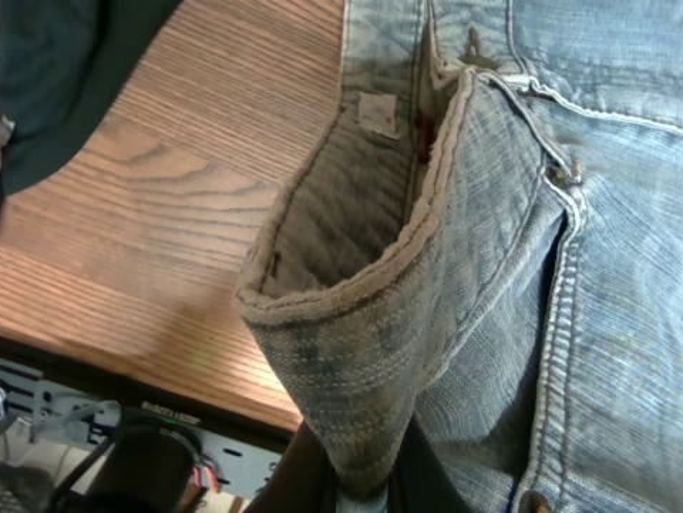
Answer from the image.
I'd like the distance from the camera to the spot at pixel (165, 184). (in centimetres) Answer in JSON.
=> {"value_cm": 29.5}
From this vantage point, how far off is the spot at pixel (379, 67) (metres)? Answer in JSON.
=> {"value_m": 0.217}
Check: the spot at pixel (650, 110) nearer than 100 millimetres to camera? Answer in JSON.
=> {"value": false}
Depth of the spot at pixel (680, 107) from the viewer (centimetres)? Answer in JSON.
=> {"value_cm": 22.3}
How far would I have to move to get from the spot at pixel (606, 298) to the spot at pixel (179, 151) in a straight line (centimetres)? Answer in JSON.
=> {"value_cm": 25.9}
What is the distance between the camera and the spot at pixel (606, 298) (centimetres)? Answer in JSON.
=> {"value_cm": 24.4}
